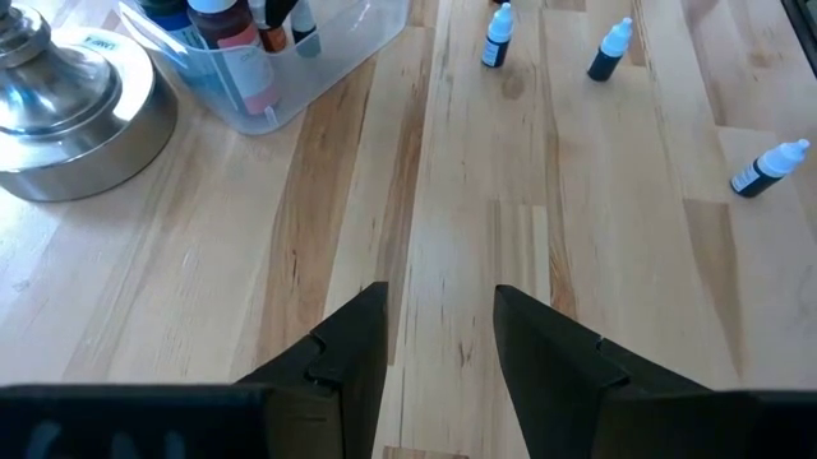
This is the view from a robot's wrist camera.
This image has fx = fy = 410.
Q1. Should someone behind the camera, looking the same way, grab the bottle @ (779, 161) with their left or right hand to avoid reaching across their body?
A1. right

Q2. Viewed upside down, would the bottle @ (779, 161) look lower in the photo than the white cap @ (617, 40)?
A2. no

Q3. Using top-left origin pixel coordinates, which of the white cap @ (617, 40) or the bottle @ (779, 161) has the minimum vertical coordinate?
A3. the white cap

